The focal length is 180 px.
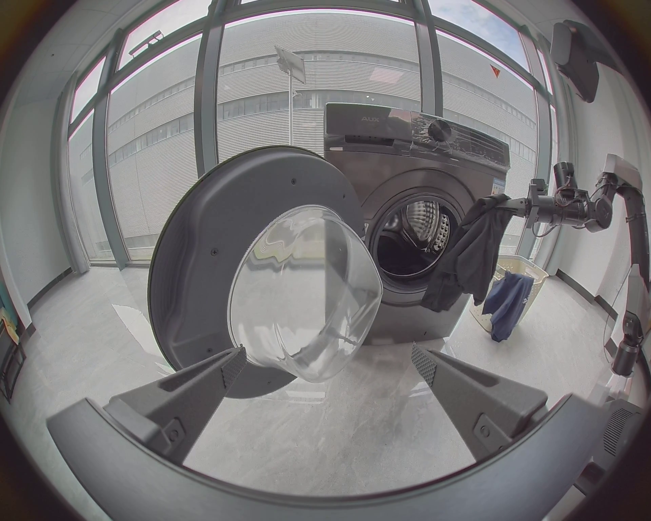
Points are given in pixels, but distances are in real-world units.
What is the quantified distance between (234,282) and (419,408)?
624 millimetres

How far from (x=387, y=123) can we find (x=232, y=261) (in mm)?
440

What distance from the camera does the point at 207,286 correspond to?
160 mm

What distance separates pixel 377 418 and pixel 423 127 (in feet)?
2.599

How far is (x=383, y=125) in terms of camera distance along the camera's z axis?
0.340 m

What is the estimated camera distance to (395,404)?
0.421m

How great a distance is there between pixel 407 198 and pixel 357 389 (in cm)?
59.0

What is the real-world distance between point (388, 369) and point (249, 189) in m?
0.669

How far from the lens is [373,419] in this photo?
38.4 centimetres

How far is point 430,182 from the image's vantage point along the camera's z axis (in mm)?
409

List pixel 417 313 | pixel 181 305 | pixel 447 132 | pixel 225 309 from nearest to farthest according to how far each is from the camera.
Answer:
1. pixel 181 305
2. pixel 225 309
3. pixel 447 132
4. pixel 417 313

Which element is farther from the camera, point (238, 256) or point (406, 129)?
point (406, 129)

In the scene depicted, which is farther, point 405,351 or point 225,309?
point 405,351

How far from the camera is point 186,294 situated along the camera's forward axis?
14.5 cm

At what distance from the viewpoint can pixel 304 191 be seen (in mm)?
226

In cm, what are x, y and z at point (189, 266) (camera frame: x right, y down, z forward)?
(-13.1, 0.6, 14.4)

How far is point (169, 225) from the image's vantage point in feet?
0.428

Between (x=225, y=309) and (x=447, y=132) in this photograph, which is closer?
(x=225, y=309)

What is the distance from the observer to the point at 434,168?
0.384 meters

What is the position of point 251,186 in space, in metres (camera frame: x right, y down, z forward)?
(-0.079, -0.078, 0.171)

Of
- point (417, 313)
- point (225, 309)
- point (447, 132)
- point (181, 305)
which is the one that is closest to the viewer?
point (181, 305)

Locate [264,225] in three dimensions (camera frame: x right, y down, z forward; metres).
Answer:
(-0.070, -0.040, 0.197)

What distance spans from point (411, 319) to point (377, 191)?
492mm
